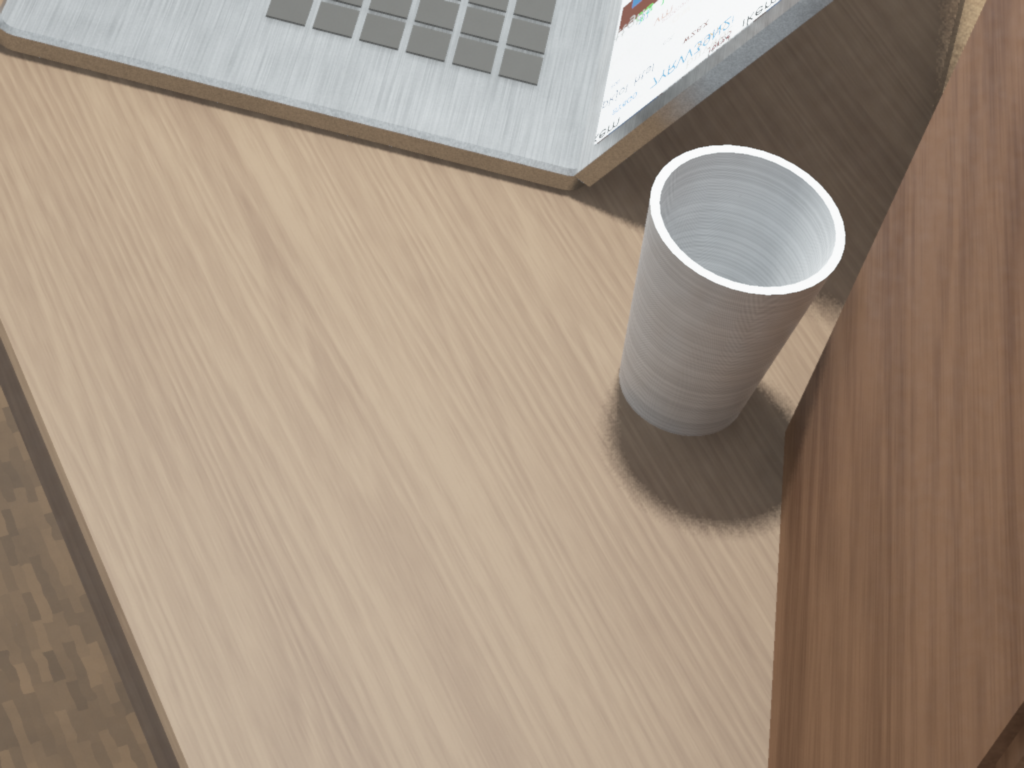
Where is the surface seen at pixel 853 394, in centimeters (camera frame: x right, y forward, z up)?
(11.0, 72.6, -0.3)

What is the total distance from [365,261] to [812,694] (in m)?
0.25

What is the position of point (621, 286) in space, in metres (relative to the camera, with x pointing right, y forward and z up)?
(0.042, 0.854, 0.037)

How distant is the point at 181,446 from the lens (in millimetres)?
769

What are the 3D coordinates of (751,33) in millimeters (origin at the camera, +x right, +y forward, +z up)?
(86, 808, 126)

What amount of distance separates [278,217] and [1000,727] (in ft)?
1.36

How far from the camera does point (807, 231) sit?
78.3 cm

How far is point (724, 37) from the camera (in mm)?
824

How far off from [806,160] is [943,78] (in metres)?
0.08

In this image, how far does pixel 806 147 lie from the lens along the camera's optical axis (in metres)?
0.92

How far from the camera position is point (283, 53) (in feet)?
2.89

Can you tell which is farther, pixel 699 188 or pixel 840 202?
pixel 840 202

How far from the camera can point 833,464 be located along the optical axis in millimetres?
733

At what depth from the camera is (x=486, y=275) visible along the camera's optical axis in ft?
2.77

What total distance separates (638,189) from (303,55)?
14.2 cm

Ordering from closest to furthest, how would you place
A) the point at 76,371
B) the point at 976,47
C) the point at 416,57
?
1. the point at 976,47
2. the point at 76,371
3. the point at 416,57

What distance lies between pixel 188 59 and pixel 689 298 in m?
0.24

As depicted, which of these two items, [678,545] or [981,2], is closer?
[678,545]

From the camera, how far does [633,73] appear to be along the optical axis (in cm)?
87.6

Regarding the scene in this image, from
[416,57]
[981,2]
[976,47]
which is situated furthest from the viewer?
[981,2]

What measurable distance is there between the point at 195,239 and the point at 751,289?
0.22m

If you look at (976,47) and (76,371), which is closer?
(976,47)

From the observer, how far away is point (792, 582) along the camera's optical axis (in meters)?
0.76
